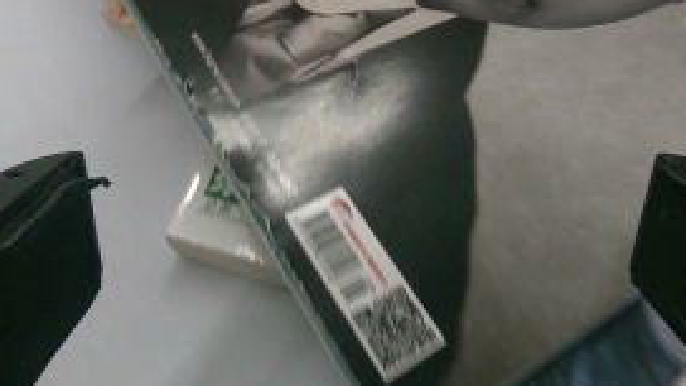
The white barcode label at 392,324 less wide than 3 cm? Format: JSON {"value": true}
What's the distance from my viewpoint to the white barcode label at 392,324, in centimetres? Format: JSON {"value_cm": 10.8}
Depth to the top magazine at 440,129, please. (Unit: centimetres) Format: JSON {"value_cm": 13.0}
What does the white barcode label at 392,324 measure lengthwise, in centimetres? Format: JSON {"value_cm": 4.0}
